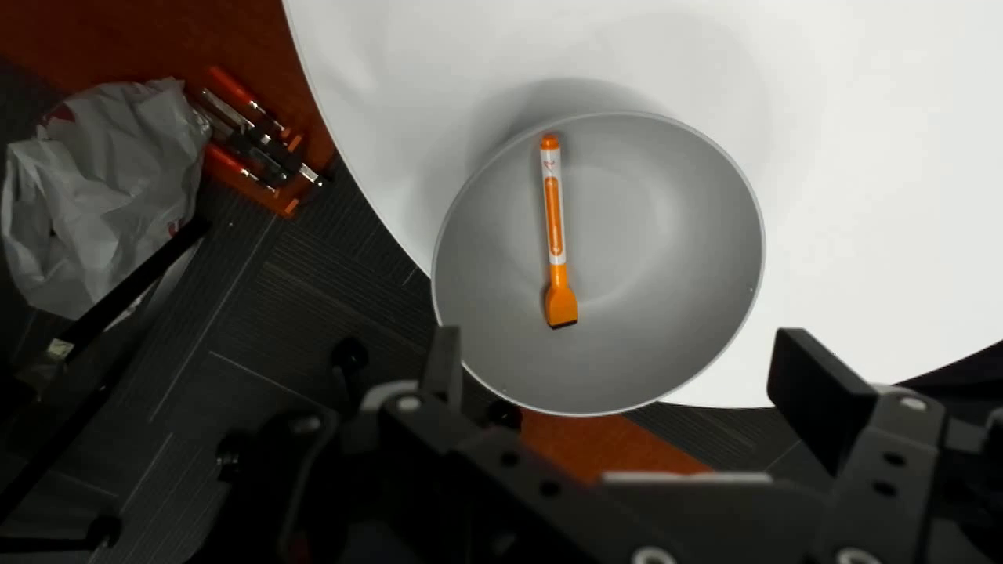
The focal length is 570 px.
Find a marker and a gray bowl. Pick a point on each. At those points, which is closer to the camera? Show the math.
Marker: at (556, 211), depth: about 31.4 cm
Gray bowl: at (651, 314), depth: about 36.0 cm
Compare the depths: 31.4 < 36.0
Closer to the camera: marker
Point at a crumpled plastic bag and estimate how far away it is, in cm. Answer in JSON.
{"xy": [109, 195], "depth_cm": 79.8}
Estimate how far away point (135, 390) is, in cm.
123.4
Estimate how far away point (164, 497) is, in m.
1.37
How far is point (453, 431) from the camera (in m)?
0.10
